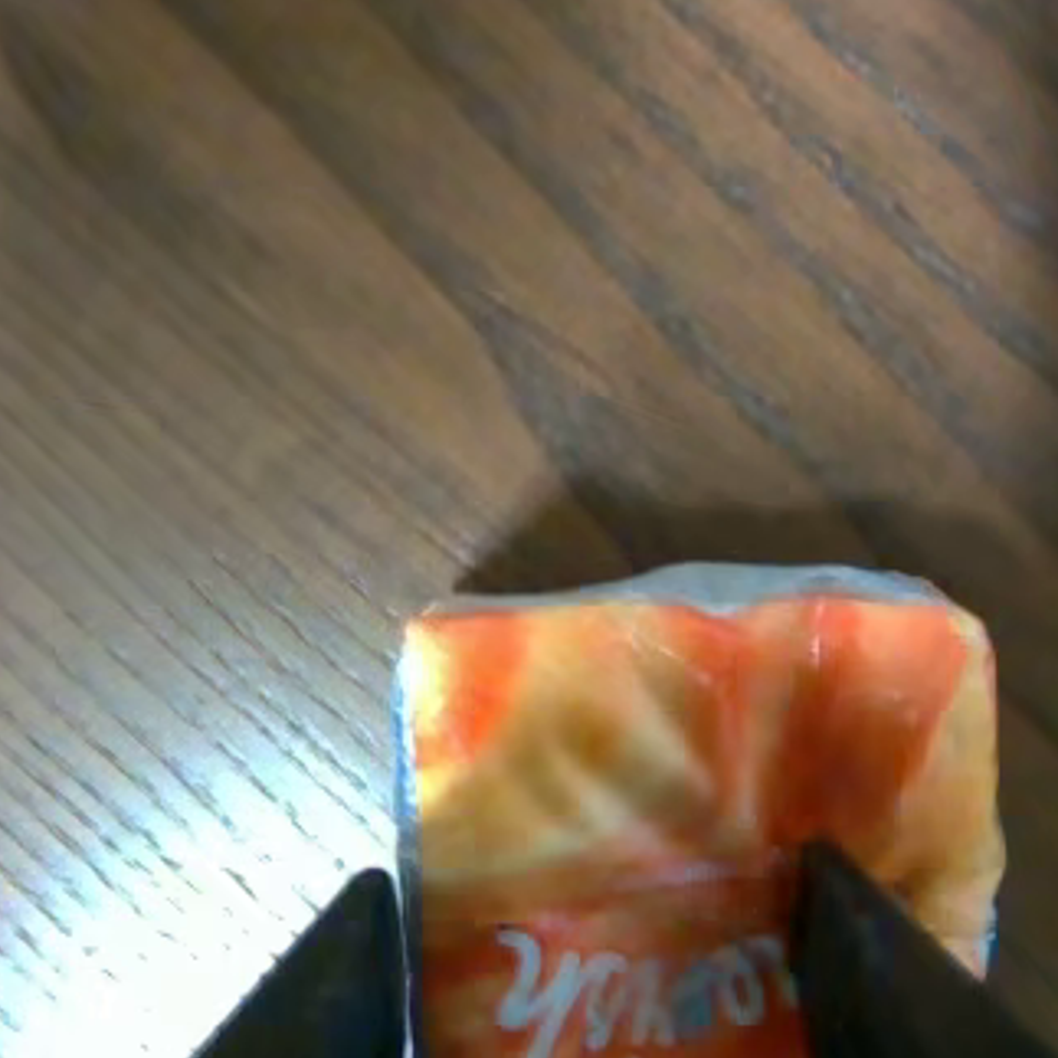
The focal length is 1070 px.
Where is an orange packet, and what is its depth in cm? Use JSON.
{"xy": [679, 718], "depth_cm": 8.3}
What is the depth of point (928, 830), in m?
0.087
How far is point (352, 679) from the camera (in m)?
0.117
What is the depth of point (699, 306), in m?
0.115
